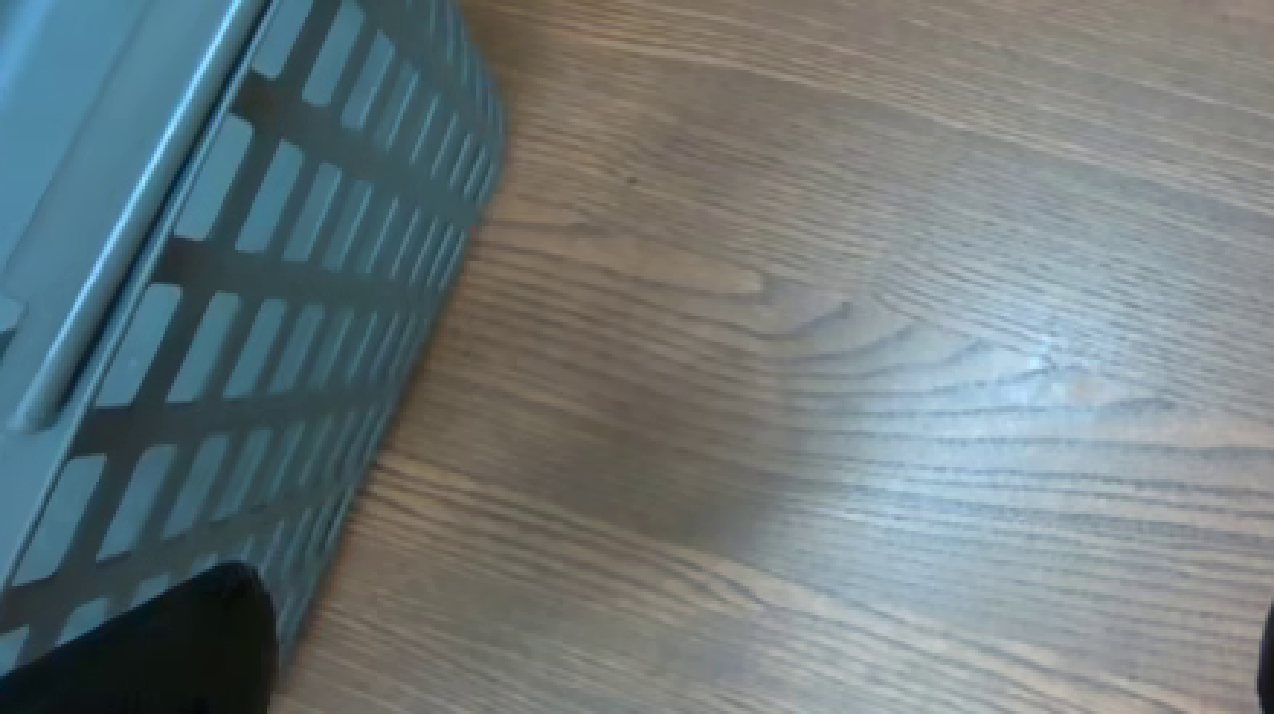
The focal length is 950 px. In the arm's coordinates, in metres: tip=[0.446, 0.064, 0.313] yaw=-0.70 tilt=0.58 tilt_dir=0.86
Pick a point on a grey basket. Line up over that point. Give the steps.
Grey basket: pixel (163, 120)
Spot straight below the gripper: (747, 452)
Error right in the image: about -0.094 m
Error up in the image: about 0.067 m
Image right, in the arm's axes = (cos(yaw), sin(yaw)) = (cos(-0.70), sin(-0.70)) = (0.765, -0.644)
Image up, in the arm's axes = (-sin(yaw), cos(yaw)) = (0.644, 0.765)
Move = error right * image right + error up * image up = -0.094 * (0.765, -0.644) + 0.067 * (0.644, 0.765) = (-0.029, 0.112) m
Goal = tip + move = (0.446, 0.064) + (-0.029, 0.112) = (0.417, 0.176) m
Distance to move = sqrt((-0.029)^2 + 0.112^2) = 0.116 m
Lined up before moving (within 0.02 m)? 0.116 >= 0.02, so no
